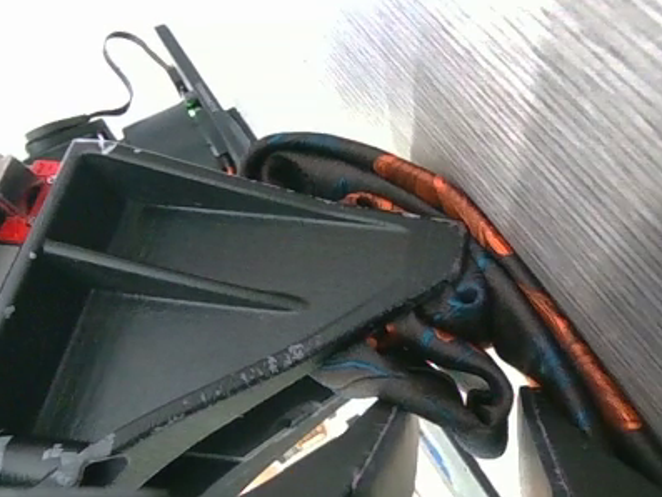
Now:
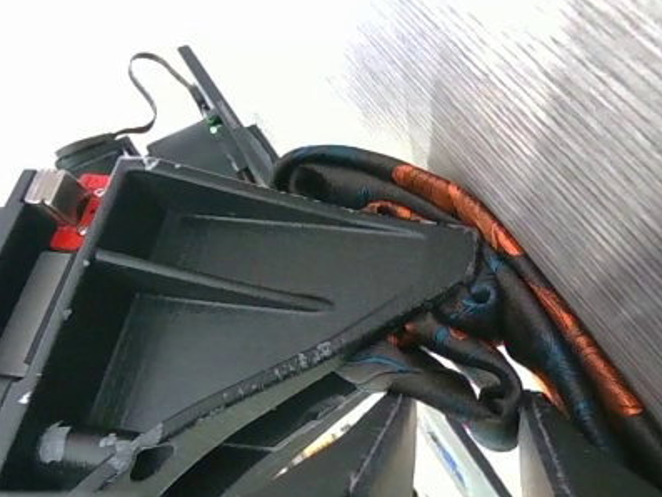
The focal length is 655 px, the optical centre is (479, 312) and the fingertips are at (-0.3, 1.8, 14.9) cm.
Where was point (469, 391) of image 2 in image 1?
[456, 397]
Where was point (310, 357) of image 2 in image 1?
[281, 360]
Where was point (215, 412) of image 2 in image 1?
[174, 421]
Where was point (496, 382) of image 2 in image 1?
[484, 386]
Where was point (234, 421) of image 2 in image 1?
[195, 430]
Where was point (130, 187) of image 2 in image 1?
[84, 173]
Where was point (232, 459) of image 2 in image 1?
[198, 470]
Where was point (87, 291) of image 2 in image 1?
[32, 286]
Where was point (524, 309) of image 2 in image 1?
[515, 310]
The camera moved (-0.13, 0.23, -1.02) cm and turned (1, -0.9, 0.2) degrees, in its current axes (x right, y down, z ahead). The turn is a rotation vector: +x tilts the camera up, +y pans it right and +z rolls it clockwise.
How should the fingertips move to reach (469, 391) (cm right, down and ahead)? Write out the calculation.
Match in image 1: (456, 397)
Lens distortion: small
Without the rotation = (456, 397) rotated by (-1, 0.9, -0.2) degrees = (467, 409)
Shift in y = 409 - 391 = 18 px
Pixels from centre = 409 - 312 = 97 px
Depth = (focal length * move down - pixels from centre * move ahead) / shift = (655 * 0.23 - 97 * (-1.02)) / 18 = (150.65 - (-98.94)) / 18 = 249.59 / 18 = 13.9 cm
Right of the camera = (x - centre x) * depth / focal length = (469 - 479) * 13.9 / 655 = -0.2 cm
Down from the camera = (y - centre y) * depth / focal length = (391 - 312) * 13.9 / 655 = 1.7 cm
From the fingertips = (right, down, depth) - fingertips = (-0.2, 1.7, 13.9) - (-0.3, 1.8, 14.9) = (0.1, -0.1, -1.0) cm
Would closing now pinch that exact spot? yes
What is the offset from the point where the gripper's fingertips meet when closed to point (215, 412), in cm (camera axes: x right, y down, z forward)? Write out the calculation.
Match in image 1: (174, 421)
Lens distortion: small
Without the rotation = (174, 421) rotated by (-1, 0.9, -0.2) degrees = (186, 433)
Shift in x = 186 - 215 = -29 px
Pixels from centre = 186 - 479 = -293 px
Depth = (focal length * move right - pixels from centre * move ahead) / shift = (655 * (-0.13) - (-293) * (-1.02)) / (-29) = (-85.15 - 298.86) / (-29) = -384.01 / (-29) = 13.2 cm
Right of the camera = (x - centre x) * depth / focal length = (215 - 479) * 13.2 / 655 = -5.3 cm
Down from the camera = (y - centre y) * depth / focal length = (412 - 312) * 13.2 / 655 = 2.0 cm
From the fingertips = (right, down, depth) - fingertips = (-5.3, 2.0, 13.2) - (-0.3, 1.8, 14.9) = (-5.0, 0.2, -1.7) cm
Would closing now pinch that exact spot? no
